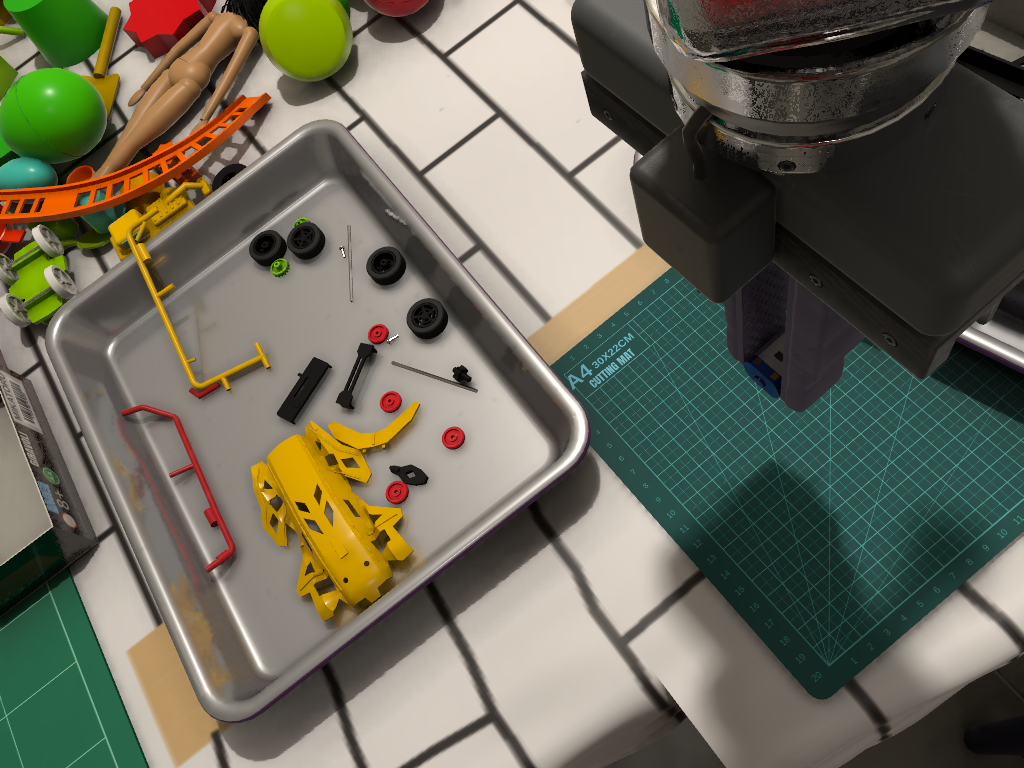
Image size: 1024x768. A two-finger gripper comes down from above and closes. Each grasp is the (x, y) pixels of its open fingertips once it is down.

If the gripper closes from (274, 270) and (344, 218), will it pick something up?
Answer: No

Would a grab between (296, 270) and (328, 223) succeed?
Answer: Yes

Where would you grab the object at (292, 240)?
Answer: [[310, 216], [310, 274]]

